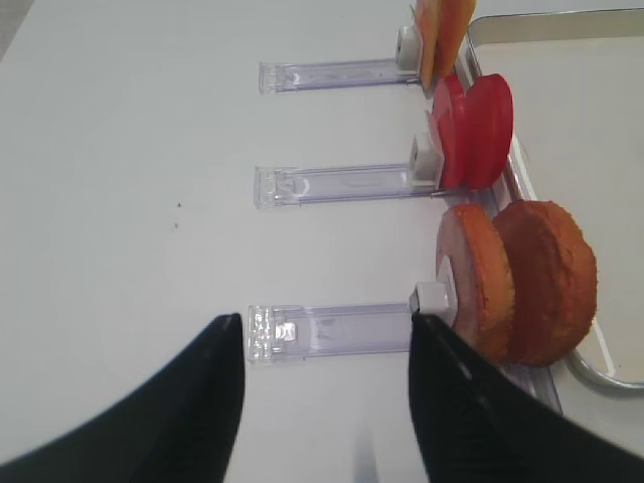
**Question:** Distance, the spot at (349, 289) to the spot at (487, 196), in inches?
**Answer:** Straight-line distance, the spot at (349, 289) to the spot at (487, 196): 5.3 inches.

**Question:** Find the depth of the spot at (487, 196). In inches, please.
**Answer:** The distance from the camera to the spot at (487, 196) is 15.3 inches.

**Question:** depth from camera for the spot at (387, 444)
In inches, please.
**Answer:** The z-distance from the camera to the spot at (387, 444) is 11.4 inches.

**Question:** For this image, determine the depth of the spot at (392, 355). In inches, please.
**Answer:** The distance between the lens and the spot at (392, 355) is 12.6 inches.

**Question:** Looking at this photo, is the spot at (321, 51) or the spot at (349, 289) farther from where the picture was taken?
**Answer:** Of the spot at (321, 51) and the spot at (349, 289), the more distant from the viewpoint is the spot at (321, 51).

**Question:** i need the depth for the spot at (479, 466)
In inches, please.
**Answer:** The estimated depth of the spot at (479, 466) from the camera is 2.9 inches.

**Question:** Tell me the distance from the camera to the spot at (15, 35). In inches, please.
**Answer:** The spot at (15, 35) sits 21.7 inches from the camera.

